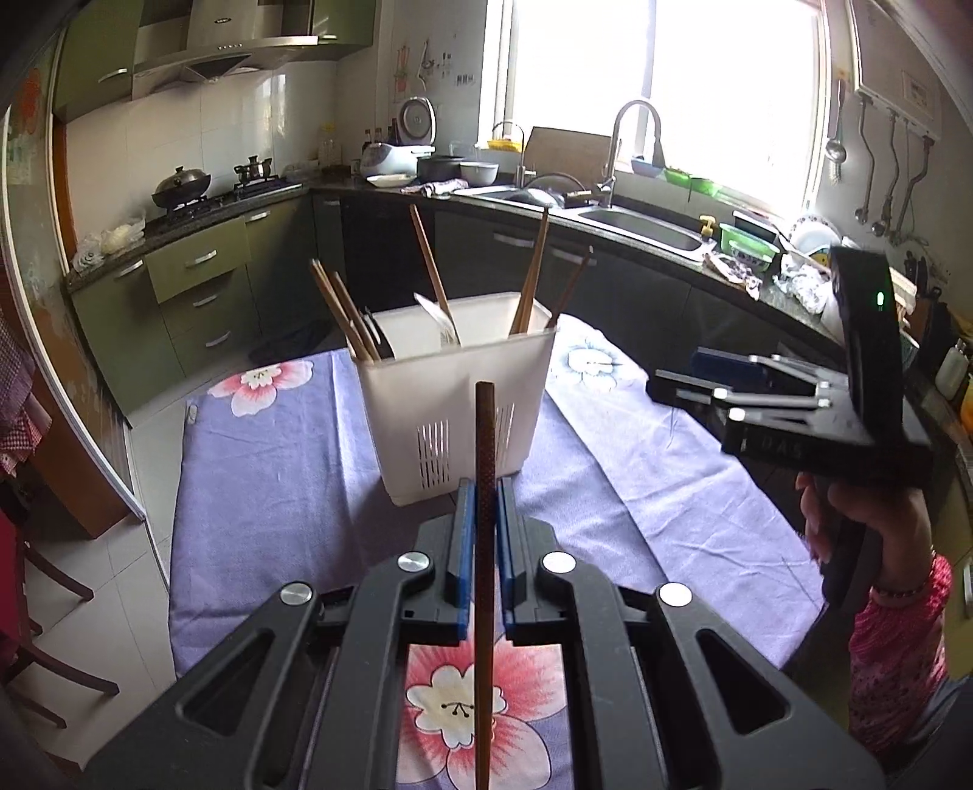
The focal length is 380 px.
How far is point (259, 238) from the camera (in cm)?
138.0
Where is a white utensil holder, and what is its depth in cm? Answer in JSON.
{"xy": [420, 401], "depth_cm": 24.5}
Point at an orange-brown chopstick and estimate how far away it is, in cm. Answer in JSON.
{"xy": [326, 289], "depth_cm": 17.3}
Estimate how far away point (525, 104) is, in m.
1.329
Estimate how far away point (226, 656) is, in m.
0.044
